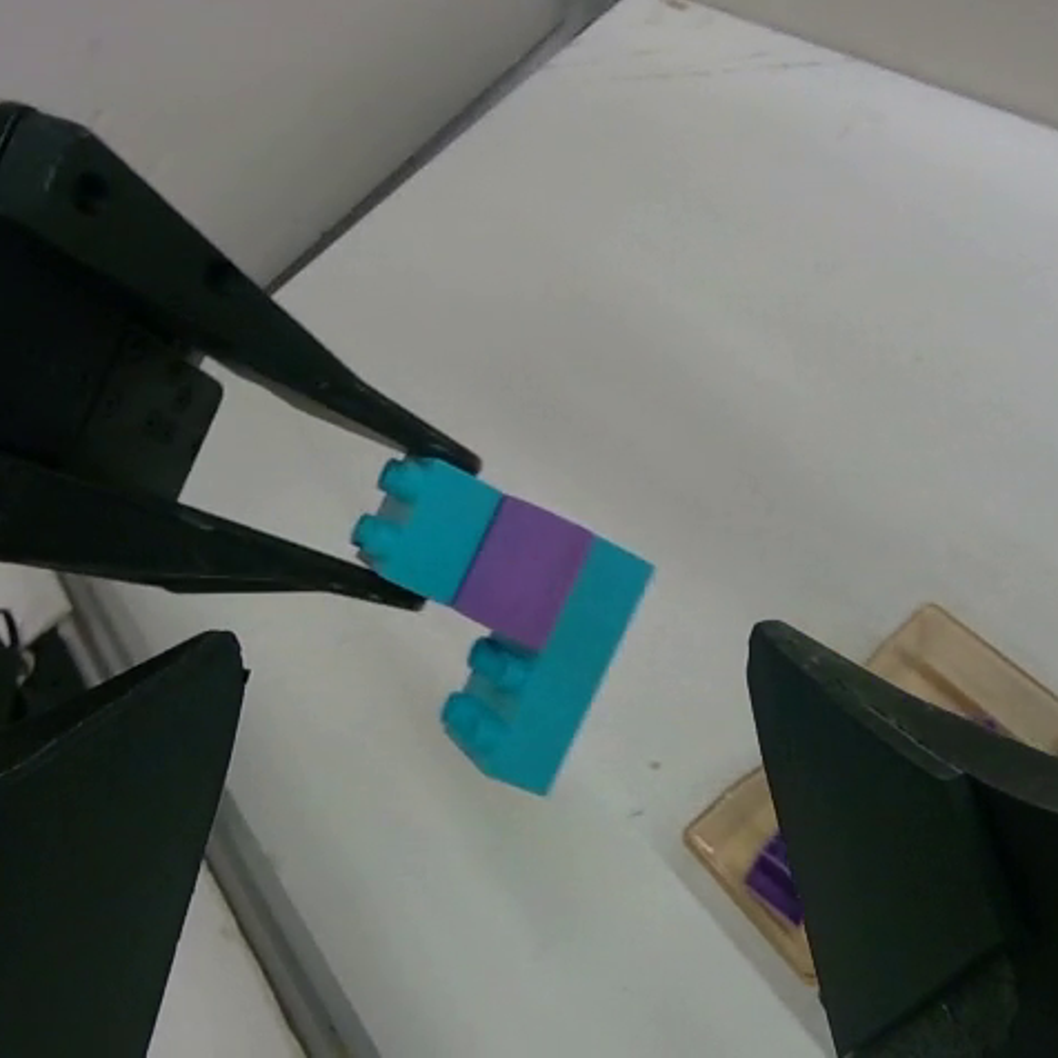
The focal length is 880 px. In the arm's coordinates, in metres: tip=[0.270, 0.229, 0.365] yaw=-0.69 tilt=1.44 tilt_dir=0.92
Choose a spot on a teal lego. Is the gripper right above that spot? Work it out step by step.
Teal lego: pixel (516, 714)
Going straight down, the gripper lands at: (724, 928)
Offset right in the picture ~ -0.017 m
Offset up in the picture ~ 0.013 m
Picture right, in the arm's axes = (cos(yaw), sin(yaw)) = (cos(-0.69), sin(-0.69)) = (0.771, -0.637)
Picture up, in the arm's axes = (-sin(yaw), cos(yaw)) = (0.637, 0.771)
Move = offset right * picture right + offset up * picture up = -0.017 * (0.771, -0.637) + 0.013 * (0.637, 0.771) = (-0.005, 0.021) m
Target = tip + move = (0.270, 0.229) + (-0.005, 0.021) = (0.265, 0.250) m
Distance to move = sqrt((-0.005)**2 + 0.021**2) = 0.022 m
Lined up (within 0.02 m)? 0.022 >= 0.02, so no
